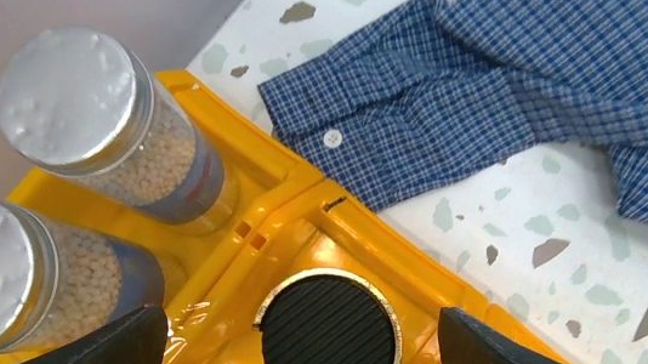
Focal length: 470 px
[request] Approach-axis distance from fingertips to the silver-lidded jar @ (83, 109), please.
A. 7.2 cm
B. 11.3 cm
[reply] A. 7.2 cm
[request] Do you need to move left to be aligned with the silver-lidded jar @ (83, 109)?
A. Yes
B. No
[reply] A. Yes
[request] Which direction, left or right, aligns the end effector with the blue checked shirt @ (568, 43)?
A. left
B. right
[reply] B. right
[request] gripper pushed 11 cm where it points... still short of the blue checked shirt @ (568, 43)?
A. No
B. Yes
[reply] B. Yes
